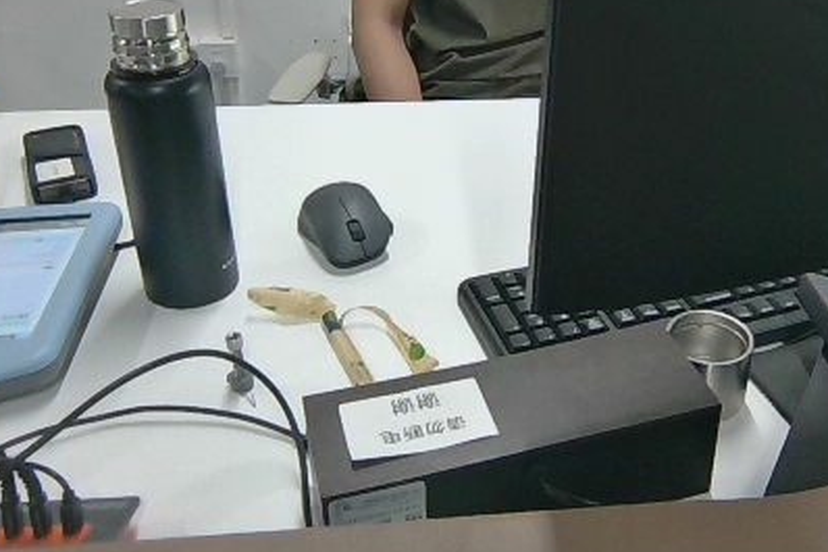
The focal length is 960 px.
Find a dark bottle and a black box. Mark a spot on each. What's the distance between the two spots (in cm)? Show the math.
Dark bottle: pixel (157, 84), depth ≈ 65.3 cm
Black box: pixel (606, 417), depth ≈ 53.8 cm
Difference across the image ≈ 35.6 cm
Depth difference = 65.3 - 53.8 = 11.5 cm
Straight-line distance = sqrt(difference across the image^2 + depth difference^2) = sqrt(35.6^2 + 11.5^2) = 37.4 cm
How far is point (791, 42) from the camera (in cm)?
46.5
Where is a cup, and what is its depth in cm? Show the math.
Location: (712, 338)
Edge pixels: (696, 311), (746, 390)
Size in pixels = sqrt((746 - 696)^2 + (390 - 311)^2) = 93 px
Physical size ≈ 6.0 cm
Distance from the camera = focal length * physical size / size in pixels = 960 * 6.0 / 93 = 61.9 cm
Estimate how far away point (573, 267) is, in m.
0.496
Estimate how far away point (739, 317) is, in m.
0.699
